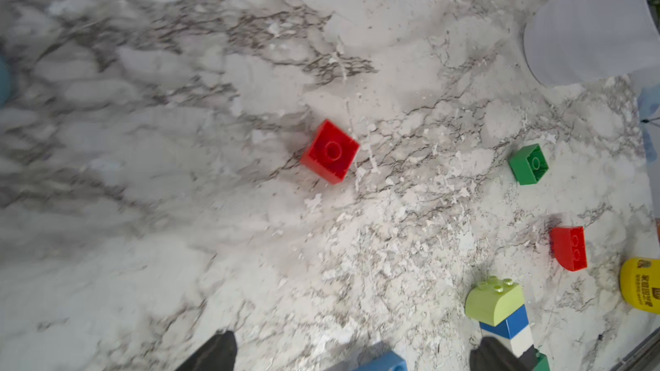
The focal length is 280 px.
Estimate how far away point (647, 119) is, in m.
0.54
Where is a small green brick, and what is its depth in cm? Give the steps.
Position in the image: (494, 299)
Edges: (471, 317), (516, 283)
Span in the image = sqrt((516 - 471)**2 + (317 - 283)**2) = 56 px
Real span ~ 5.3 cm
Distance = focal length * real span / span in the image = 280 * 5.3 / 56 = 26.5 cm
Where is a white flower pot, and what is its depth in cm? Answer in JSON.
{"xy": [590, 36], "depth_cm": 28.7}
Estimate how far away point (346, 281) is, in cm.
22.2
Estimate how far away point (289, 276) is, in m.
0.20
